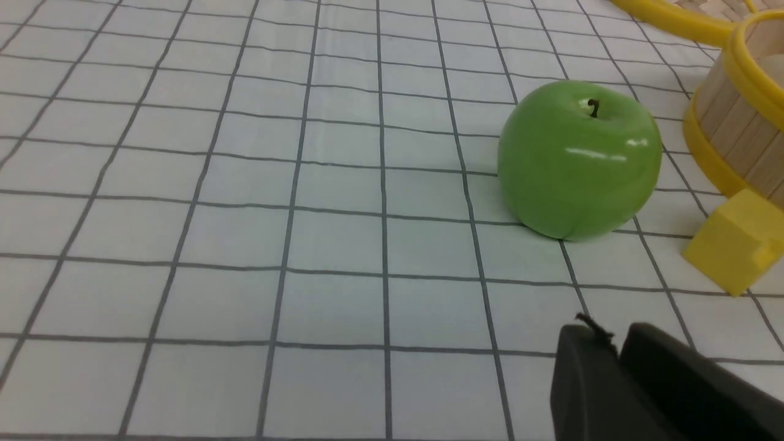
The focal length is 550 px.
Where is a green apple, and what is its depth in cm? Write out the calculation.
Position in the image: (580, 139)
Edge pixels: (500, 136), (654, 187)
Size in pixels = √((654 − 500)² + (187 − 136)²) = 162 px
Physical size ≈ 7.6 cm
Depth = focal length × physical size / size in pixels = 550 × 7.6 / 162 = 25.8 cm
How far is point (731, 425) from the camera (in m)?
0.08
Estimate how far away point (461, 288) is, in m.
0.26
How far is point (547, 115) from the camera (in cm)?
25.8
